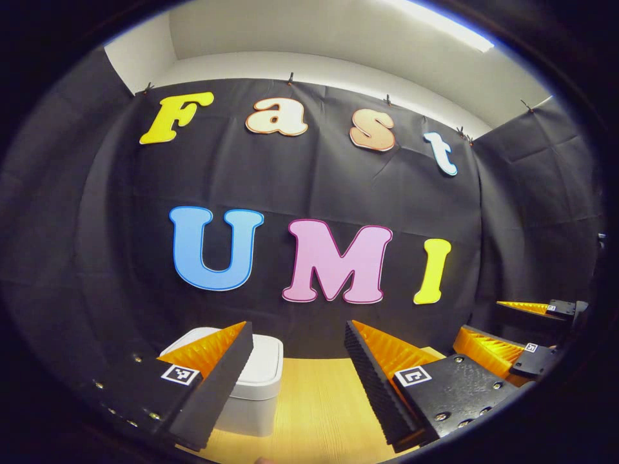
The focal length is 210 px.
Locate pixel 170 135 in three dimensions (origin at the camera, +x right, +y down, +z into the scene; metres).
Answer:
(-0.564, -0.460, 0.619)

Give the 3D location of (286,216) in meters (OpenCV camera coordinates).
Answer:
(-0.074, -0.056, 0.665)

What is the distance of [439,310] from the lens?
709 mm

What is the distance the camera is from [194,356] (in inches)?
3.08

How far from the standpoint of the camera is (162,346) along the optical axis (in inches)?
23.55

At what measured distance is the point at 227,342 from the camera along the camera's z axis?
103 mm

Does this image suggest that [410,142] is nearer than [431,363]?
No

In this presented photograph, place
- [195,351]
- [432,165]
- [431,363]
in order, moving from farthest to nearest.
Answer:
[432,165] → [195,351] → [431,363]

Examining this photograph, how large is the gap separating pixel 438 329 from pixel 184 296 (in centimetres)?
108.5

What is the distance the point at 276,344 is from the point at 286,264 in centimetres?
32.2

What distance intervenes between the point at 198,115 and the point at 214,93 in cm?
15.8

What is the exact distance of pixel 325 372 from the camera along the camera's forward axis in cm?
59.7

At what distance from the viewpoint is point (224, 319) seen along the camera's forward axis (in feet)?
2.085

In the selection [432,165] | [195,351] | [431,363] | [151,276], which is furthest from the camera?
[432,165]

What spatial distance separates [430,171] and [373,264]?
1.656 ft

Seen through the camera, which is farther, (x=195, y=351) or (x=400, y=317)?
(x=400, y=317)

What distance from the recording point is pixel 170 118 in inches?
24.35

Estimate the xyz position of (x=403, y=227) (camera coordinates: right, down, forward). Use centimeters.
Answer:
(34.2, -1.9, 69.8)

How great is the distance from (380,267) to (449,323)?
1.783 ft

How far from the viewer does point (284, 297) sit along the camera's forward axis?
655 mm

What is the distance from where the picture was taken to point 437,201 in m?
0.716

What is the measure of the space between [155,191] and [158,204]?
0.062 m

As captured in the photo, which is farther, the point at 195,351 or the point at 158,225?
the point at 158,225
